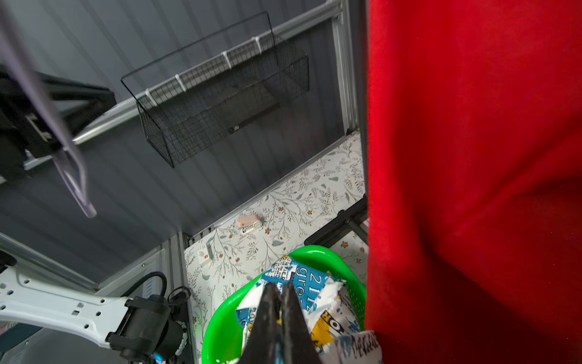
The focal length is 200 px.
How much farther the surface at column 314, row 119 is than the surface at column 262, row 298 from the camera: 64.9 centimetres.
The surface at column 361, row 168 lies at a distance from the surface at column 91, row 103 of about 60.0 centimetres.
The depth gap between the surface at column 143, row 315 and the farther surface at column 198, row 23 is 10.8 centimetres.
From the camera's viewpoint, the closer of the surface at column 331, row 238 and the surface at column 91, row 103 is the surface at column 91, row 103.
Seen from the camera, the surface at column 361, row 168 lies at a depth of 61.8 centimetres.
